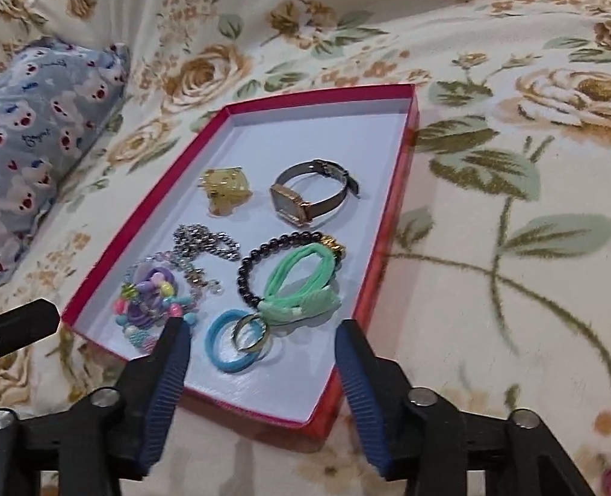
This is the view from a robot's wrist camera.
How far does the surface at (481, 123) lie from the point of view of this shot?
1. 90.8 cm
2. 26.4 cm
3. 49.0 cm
2.

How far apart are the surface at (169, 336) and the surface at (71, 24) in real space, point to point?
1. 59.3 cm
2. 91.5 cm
2.

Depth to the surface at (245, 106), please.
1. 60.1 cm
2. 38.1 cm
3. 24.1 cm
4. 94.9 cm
2.

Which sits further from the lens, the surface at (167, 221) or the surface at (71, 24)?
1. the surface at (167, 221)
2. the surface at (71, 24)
2.

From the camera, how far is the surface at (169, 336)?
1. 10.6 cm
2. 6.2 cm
1.

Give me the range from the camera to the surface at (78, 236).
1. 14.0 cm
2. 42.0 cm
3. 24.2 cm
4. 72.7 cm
2.

